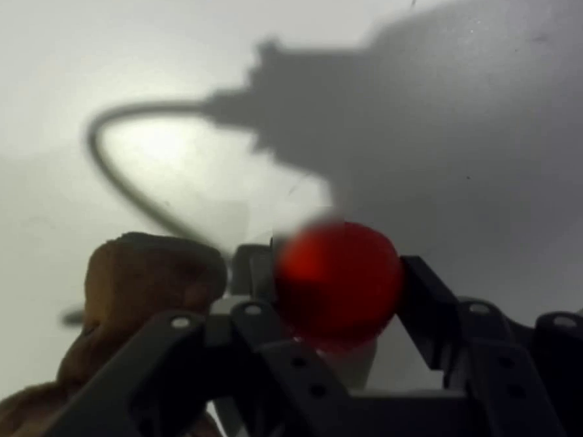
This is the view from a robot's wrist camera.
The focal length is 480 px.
### Compute the depth of the spot at 345,88 in camera coordinates.
0.187 m

### Can you tell me whether the spot at 549,140 or the spot at 43,434 is closer to the camera?
the spot at 43,434

### I'm trying to tell which is farther from the camera, the spot at 172,340 or the spot at 372,371.
the spot at 372,371

